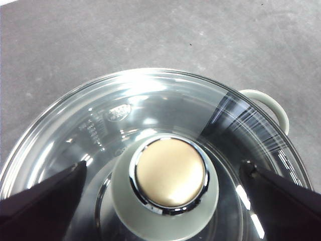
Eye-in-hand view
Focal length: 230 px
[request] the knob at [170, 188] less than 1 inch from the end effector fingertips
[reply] Yes
